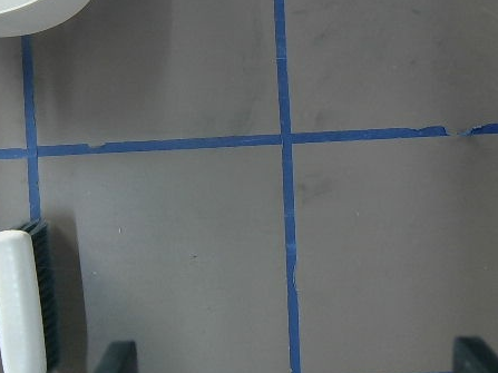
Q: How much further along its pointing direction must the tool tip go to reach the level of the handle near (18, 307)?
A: roughly 27.7 centimetres
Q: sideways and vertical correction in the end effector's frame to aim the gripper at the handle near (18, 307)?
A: 21.6 centimetres left, 9.2 centimetres down
